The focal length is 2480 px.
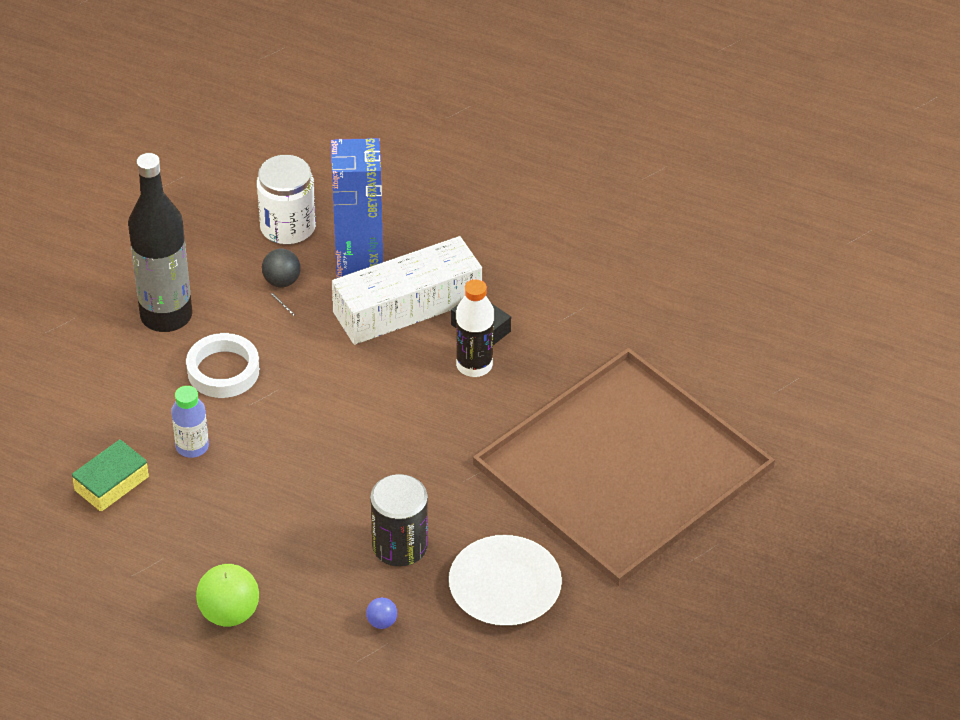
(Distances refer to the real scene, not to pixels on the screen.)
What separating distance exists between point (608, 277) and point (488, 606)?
632 mm

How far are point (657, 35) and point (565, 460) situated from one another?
921 mm

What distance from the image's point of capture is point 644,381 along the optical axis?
3511mm

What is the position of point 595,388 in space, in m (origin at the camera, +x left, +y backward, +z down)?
(-0.163, -3.500, 0.040)

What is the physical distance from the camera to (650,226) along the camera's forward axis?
3726mm

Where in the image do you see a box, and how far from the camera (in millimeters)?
[404, 290], 3536 millimeters

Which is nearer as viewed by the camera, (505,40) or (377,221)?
(377,221)

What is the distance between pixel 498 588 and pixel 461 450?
0.806 ft

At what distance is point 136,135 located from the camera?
3.848 metres

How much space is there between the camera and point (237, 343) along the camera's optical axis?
352.4 centimetres

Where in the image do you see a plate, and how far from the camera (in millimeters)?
[505, 580], 3269 millimeters

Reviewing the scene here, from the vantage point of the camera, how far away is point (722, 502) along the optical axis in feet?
11.005

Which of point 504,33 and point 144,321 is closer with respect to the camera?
point 144,321

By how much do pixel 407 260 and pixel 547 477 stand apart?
0.408 meters

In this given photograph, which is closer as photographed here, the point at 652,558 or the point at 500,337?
the point at 652,558

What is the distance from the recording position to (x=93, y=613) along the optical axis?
3.229 m

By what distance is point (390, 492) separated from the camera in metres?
3.230

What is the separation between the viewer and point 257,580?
10.724 feet

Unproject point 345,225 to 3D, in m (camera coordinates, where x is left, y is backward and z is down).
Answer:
(0.193, -3.560, -0.193)
